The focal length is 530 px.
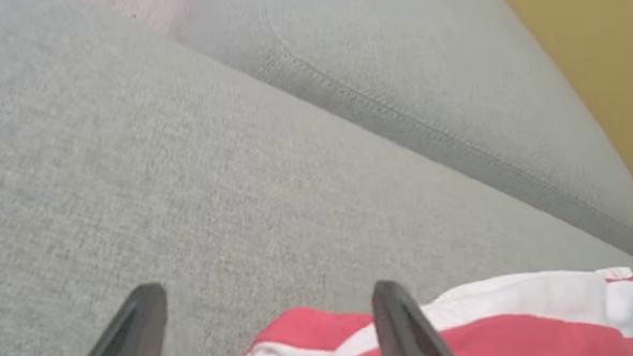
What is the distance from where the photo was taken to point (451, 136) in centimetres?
52.7

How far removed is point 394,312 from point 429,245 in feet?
0.54

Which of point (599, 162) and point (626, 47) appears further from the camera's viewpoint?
point (626, 47)

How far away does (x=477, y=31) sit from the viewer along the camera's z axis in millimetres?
709

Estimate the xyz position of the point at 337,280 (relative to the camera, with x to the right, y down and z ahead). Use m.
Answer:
(0.008, 0.039, 0.198)

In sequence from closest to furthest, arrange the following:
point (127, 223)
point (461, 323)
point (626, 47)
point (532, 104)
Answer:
point (127, 223) → point (461, 323) → point (532, 104) → point (626, 47)

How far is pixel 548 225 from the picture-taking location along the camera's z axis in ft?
1.23

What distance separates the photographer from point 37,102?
0.630 feet

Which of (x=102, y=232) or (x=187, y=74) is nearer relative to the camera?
(x=102, y=232)

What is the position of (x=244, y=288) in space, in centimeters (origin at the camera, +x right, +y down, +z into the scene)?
(-2.4, 3.7, 17.1)

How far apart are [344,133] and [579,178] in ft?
1.23

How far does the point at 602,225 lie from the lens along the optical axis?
59.4 centimetres

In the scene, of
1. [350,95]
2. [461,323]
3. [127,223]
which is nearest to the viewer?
[127,223]

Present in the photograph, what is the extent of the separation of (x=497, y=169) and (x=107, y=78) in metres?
0.42

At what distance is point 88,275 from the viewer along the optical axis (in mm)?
146

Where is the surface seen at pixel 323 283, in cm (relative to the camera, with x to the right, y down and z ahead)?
(0.3, 3.9, 19.3)

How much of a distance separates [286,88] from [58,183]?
322mm

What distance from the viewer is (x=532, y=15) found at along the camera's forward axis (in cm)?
116.8

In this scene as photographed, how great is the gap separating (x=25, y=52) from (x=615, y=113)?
2.831 feet

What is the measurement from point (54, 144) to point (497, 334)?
180 mm

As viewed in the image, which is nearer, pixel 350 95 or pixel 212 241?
pixel 212 241

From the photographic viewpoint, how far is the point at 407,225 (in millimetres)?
258

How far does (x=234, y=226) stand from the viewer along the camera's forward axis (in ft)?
0.63
